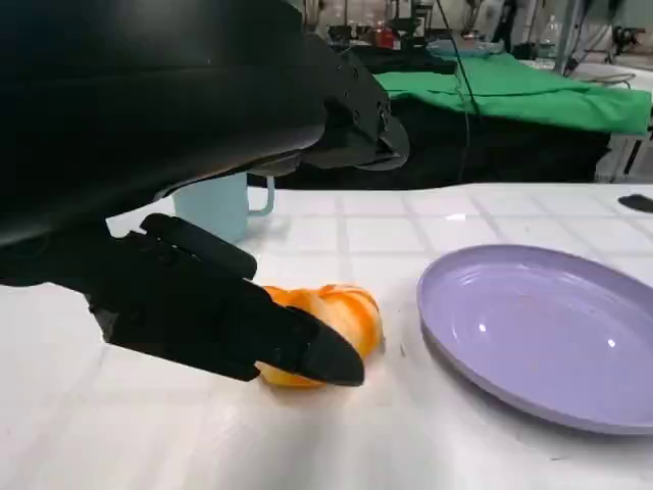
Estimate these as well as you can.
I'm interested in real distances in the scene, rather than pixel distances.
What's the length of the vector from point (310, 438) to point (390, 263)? 20.1 cm
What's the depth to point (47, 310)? 31.8 cm
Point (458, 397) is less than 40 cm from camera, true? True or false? true
